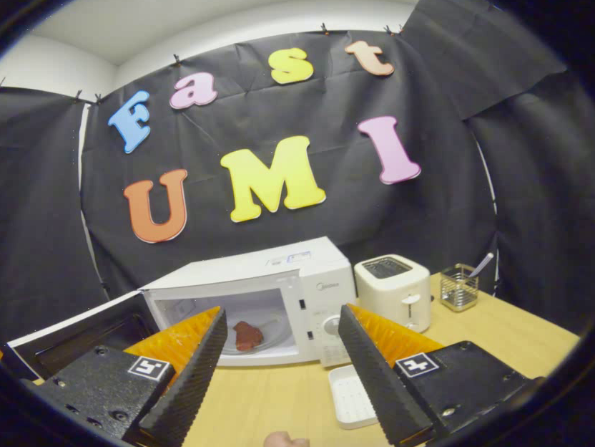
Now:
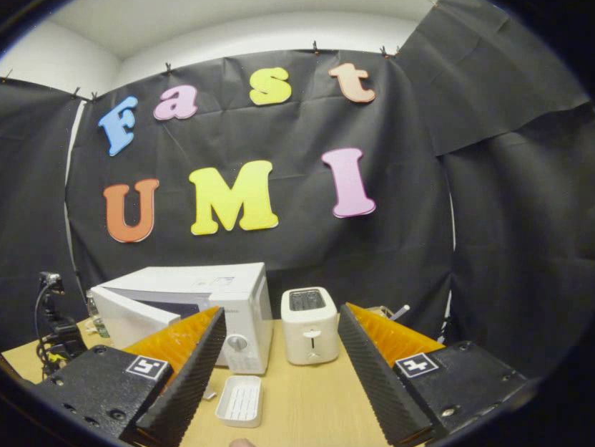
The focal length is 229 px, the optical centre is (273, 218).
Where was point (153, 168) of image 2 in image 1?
[178, 159]
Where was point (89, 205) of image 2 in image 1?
[108, 209]
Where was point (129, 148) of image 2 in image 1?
[147, 142]
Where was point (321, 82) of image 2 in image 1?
[339, 59]
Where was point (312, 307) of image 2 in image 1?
[397, 273]
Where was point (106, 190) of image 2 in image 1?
[126, 190]
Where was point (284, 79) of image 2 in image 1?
[304, 58]
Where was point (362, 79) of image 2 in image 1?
[377, 55]
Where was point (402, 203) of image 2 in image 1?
[441, 167]
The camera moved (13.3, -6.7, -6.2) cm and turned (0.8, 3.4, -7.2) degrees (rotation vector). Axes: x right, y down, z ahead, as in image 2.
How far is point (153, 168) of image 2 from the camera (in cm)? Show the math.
Same point in image 1: (178, 159)
Lens distortion: too large to triangulate
Depth by eye ≈ 89.1 cm
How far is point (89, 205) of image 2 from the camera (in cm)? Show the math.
Same point in image 1: (108, 209)
Lens distortion: too large to triangulate
Depth by eye ≈ 87.0 cm
